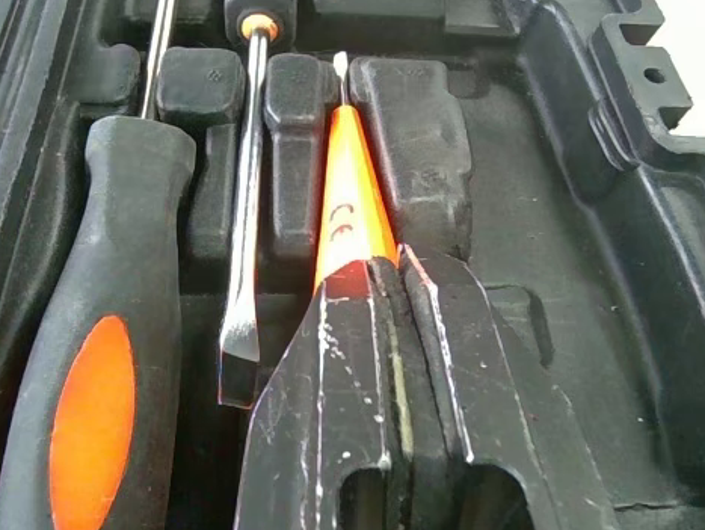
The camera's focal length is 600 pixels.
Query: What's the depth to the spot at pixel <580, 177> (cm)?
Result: 13.8 cm
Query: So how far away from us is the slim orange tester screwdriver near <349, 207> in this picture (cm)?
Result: 11.0 cm
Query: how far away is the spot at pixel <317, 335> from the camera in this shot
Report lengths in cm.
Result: 6.8 cm
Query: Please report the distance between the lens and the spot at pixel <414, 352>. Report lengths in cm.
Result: 7.0 cm
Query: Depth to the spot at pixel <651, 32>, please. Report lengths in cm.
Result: 14.0 cm
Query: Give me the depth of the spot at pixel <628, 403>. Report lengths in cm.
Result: 11.6 cm
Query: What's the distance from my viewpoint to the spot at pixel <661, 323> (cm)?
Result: 11.7 cm
